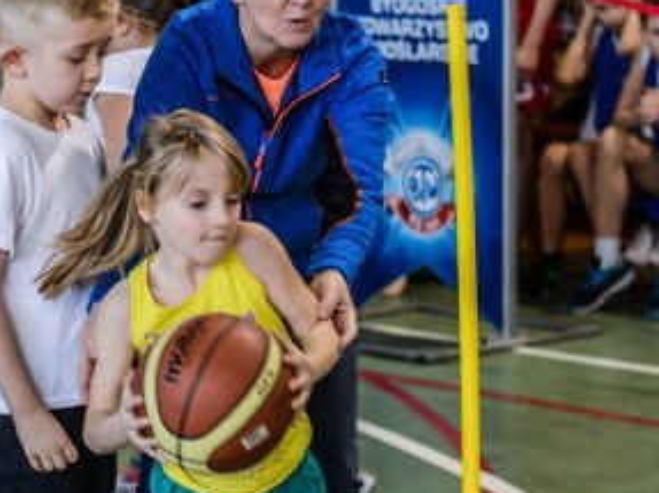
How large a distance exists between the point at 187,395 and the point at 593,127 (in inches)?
263

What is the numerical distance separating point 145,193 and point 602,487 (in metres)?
3.15

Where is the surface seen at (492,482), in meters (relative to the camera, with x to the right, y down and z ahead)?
(0.49, 0.71, 7.21)

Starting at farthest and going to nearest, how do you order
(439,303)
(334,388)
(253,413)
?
(439,303), (334,388), (253,413)

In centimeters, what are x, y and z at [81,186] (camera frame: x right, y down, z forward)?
(-49, -12, 466)

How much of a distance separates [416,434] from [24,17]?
3597 mm

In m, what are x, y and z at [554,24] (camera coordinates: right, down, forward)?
(1.02, -1.02, 11.14)

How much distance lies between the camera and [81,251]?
4.51 m

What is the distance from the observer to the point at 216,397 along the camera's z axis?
418 centimetres

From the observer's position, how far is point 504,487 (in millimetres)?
7168

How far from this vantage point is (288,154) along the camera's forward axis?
475 centimetres

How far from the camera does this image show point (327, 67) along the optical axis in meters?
4.78

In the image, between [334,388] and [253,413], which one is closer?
[253,413]

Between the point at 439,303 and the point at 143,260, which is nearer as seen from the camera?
the point at 143,260

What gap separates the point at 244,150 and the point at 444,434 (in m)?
3.32

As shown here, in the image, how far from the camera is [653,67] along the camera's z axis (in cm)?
1047

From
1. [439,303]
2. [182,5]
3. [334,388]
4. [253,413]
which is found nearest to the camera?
[253,413]

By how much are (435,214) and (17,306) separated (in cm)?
512

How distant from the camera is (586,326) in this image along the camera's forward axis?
9721 mm

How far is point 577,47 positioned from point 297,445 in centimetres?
656

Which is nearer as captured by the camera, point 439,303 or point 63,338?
point 63,338

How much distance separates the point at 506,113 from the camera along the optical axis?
31.0ft

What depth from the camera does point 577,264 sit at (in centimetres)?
1137
